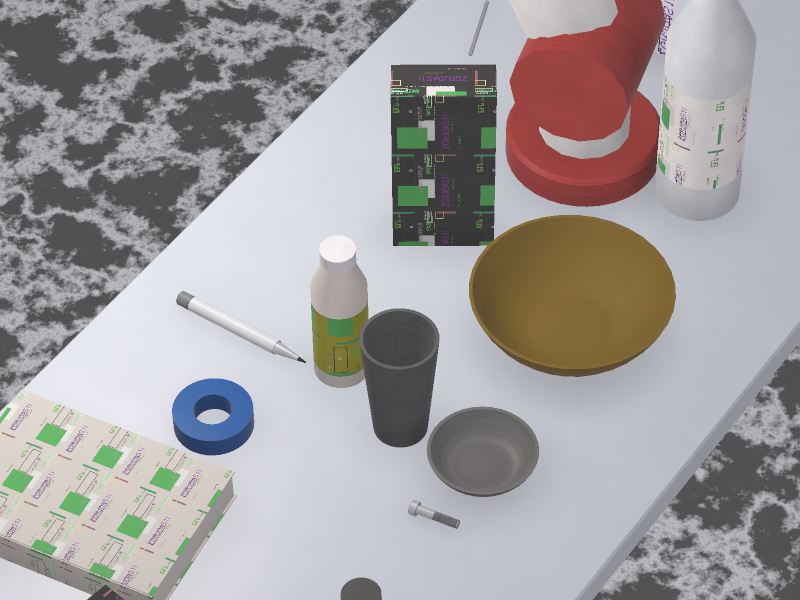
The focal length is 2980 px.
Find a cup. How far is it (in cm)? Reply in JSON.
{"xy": [399, 373], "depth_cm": 239.5}
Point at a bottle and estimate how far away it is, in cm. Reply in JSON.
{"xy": [338, 313], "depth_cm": 245.2}
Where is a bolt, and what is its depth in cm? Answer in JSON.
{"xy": [432, 514], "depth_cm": 242.2}
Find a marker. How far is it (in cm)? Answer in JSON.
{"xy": [235, 325], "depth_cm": 255.5}
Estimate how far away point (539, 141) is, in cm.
266.6
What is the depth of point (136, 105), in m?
3.61
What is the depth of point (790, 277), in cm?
260.2
